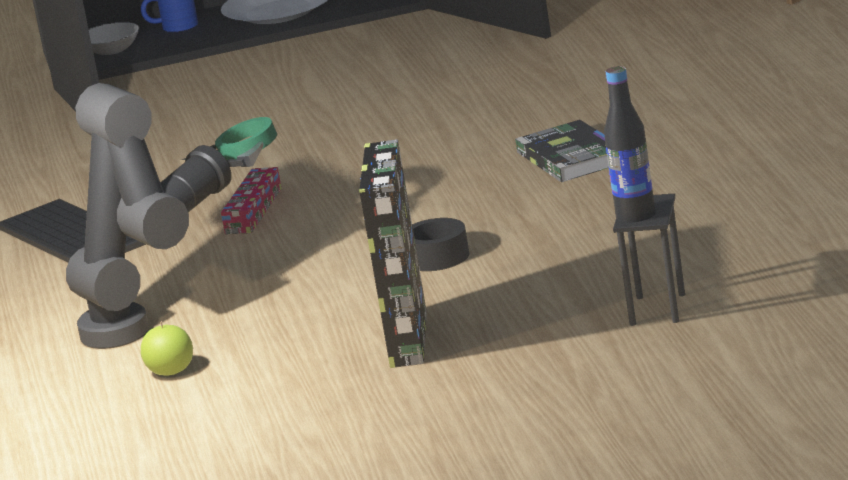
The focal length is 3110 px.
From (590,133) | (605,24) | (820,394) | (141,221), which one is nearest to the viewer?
(820,394)

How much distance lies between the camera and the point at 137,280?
487.6cm

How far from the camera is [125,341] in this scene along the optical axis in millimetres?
4879

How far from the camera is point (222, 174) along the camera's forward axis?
490.2 centimetres

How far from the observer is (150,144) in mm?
5717

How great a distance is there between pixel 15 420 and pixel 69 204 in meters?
0.839

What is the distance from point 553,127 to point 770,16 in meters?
0.653

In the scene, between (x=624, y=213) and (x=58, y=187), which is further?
(x=58, y=187)

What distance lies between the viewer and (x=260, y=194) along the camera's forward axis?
5.292 metres

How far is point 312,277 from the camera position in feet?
16.475

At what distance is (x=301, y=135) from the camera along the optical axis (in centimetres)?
563.9

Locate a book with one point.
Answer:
(566, 150)

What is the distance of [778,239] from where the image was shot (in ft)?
15.999

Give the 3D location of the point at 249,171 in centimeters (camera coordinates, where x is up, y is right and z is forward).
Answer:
(11.9, -30.3, 539.2)

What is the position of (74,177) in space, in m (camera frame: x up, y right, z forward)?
(0.113, -0.632, 5.618)

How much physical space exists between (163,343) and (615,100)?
784 mm

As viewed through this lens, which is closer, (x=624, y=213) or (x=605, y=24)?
(x=624, y=213)

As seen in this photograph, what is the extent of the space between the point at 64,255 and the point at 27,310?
19.1 cm
